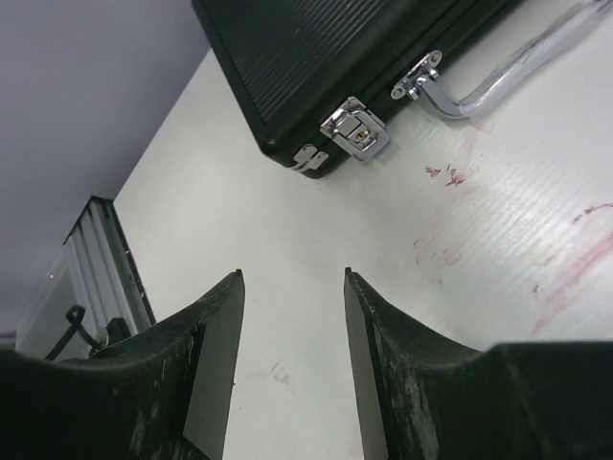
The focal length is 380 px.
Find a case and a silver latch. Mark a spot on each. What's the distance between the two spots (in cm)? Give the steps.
Case: at (313, 67), depth ≈ 21.7 cm
Silver latch: at (354, 128), depth ≈ 22.9 cm
Difference in the image plane ≈ 4.1 cm
Depth difference = 22.9 − 21.7 = 1.2 cm
Total distance = √(difference in the image plane² + depth difference²) = √(4.1² + 1.2²) = 4.3 cm
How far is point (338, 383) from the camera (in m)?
0.242
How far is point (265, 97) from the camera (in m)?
0.237
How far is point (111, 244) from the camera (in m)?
0.470
